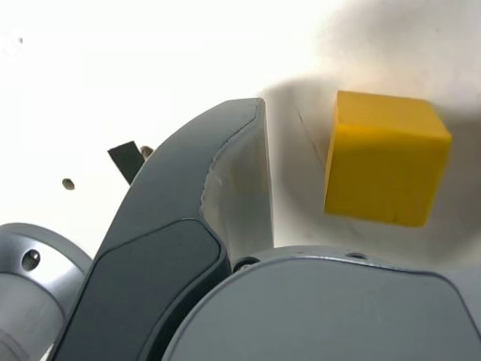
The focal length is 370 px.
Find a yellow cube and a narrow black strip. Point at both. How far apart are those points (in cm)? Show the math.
Yellow cube: at (391, 142), depth ~ 13.1 cm
Narrow black strip: at (126, 154), depth ~ 20.8 cm
Gap in the image plane ~ 12.3 cm
Depth gap = 20.8 - 13.1 = 7.7 cm
Total distance = sqrt(gap in the image plane**2 + depth gap**2) = sqrt(12.3**2 + 7.7**2) = 14.5 cm
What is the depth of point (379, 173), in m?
0.137
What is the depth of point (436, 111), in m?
0.163
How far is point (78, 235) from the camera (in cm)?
24.4
